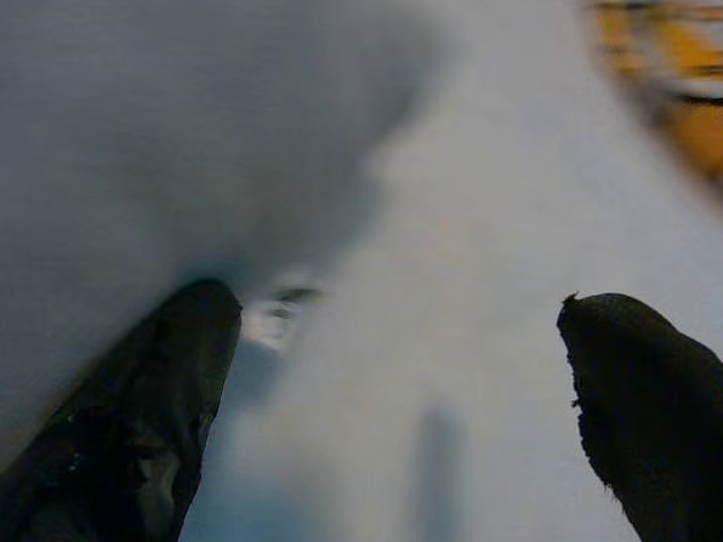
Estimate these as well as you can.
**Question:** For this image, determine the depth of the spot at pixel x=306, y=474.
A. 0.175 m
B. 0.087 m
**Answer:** A

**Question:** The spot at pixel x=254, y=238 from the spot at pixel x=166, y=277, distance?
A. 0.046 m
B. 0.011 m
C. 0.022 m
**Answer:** C

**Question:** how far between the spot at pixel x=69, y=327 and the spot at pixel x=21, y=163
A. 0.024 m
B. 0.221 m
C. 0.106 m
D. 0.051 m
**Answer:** A

